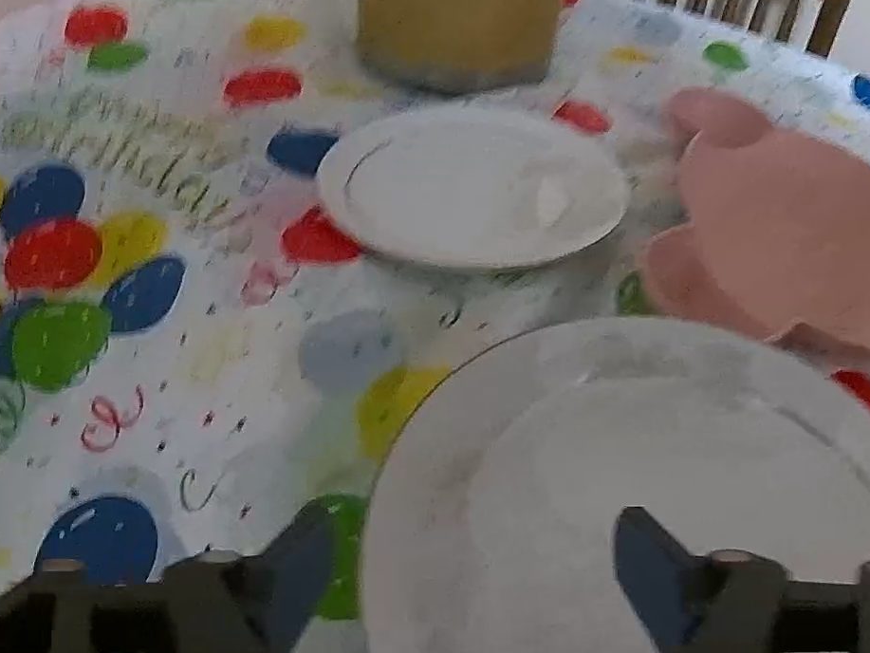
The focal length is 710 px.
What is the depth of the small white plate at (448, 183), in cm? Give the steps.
Real size ≈ 15.7 cm
Opposite edges: (318, 186), (628, 186)
Size in pixels = 628 - 318 = 310 px
Distance = focal length * real size / size in pixels = 710 * 15.7 / 310 = 36.0 cm
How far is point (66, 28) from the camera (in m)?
0.361
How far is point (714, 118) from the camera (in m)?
0.419
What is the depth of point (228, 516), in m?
0.217
